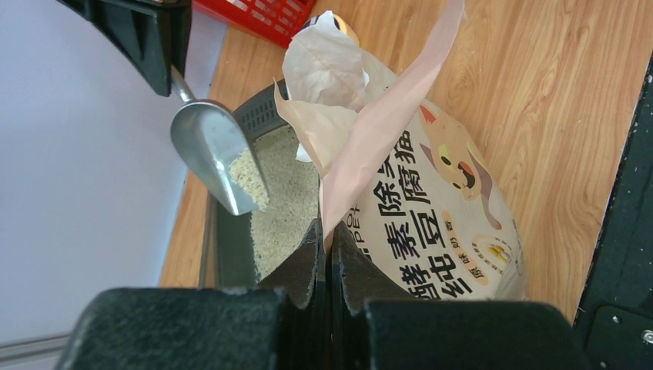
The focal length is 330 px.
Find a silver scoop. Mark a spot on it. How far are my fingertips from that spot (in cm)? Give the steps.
Where the fingertips would meet: pixel (329, 227), depth ≈ 14.9 cm
Silver scoop: pixel (209, 140), depth ≈ 37.6 cm
Forward = object depth − fingertip depth = 37.6 − 14.9 = 22.7 cm
Right of the fingertips ≈ -13.8 cm
Down from the fingertips ≈ -7.1 cm
Straight-line distance = √(forward² + right² + down²) = √(22.7² + (-13.8)² + (-7.1)²) = 27.5 cm
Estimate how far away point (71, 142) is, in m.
0.58
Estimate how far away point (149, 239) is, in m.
0.73
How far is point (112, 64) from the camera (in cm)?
60.6
